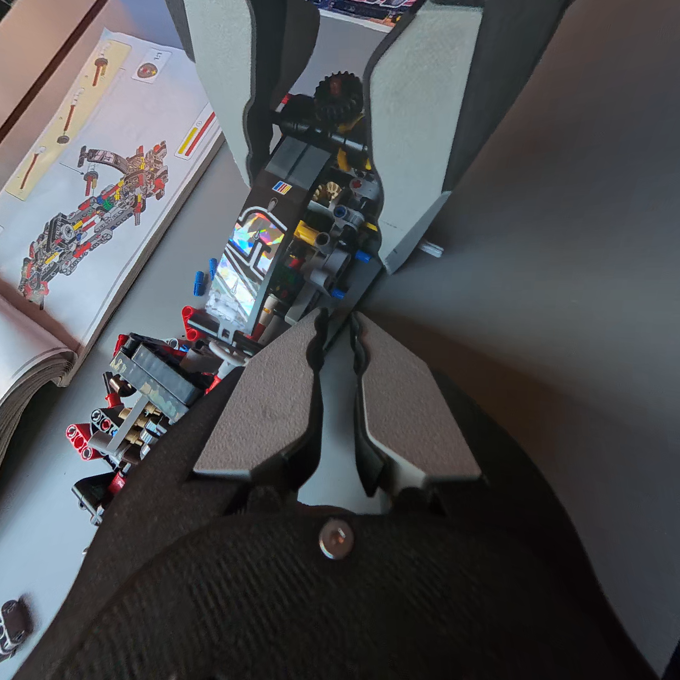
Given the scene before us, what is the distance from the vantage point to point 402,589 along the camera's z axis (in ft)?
0.145

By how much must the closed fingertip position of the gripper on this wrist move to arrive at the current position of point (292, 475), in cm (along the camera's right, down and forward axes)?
(-1.2, 4.9, -8.1)

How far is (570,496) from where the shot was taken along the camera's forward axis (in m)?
0.116

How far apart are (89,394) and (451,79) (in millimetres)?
246

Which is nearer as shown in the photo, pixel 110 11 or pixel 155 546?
pixel 155 546

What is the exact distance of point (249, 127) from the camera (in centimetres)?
11.1

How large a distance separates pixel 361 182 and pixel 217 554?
5.61 inches

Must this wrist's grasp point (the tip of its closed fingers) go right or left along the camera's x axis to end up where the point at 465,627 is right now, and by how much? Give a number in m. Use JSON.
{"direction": "right", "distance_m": 0.018}

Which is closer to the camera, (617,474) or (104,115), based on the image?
(617,474)

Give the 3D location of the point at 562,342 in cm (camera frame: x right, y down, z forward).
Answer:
(10.0, 0.1, 12.9)

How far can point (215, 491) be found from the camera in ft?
0.199

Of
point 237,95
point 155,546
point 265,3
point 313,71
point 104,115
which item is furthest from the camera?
point 104,115

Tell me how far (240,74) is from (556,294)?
155mm

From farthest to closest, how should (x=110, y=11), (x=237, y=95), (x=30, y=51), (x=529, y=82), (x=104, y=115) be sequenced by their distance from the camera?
(x=30, y=51)
(x=110, y=11)
(x=104, y=115)
(x=529, y=82)
(x=237, y=95)

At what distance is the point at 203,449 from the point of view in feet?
0.226

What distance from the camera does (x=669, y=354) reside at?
0.388ft

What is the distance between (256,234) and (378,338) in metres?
0.064

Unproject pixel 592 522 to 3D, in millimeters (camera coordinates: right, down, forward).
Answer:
(99, 72, 112)

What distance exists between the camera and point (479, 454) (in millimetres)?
68

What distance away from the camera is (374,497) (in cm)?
13.3

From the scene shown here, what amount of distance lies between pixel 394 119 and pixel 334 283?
7.5cm

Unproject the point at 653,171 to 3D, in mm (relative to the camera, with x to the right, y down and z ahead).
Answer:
(149, -80, 135)

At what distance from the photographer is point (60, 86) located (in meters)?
0.282

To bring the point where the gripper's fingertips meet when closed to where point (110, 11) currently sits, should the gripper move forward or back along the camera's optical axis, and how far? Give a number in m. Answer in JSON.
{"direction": "forward", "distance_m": 0.139}

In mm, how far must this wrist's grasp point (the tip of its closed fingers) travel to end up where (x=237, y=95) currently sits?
95

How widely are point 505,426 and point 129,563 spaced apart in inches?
5.30

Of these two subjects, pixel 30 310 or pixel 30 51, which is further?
pixel 30 51
